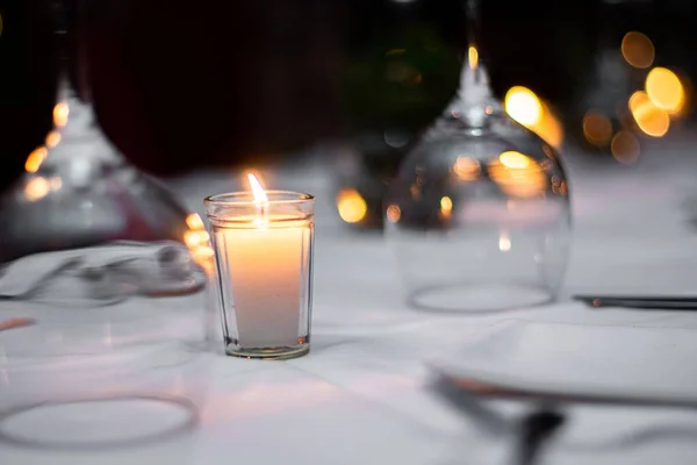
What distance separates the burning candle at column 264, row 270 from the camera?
Depth: 75.2 cm.
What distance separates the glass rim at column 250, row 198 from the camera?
Depth: 76.8 cm.
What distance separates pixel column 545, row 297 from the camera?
Depth: 85.1 cm.
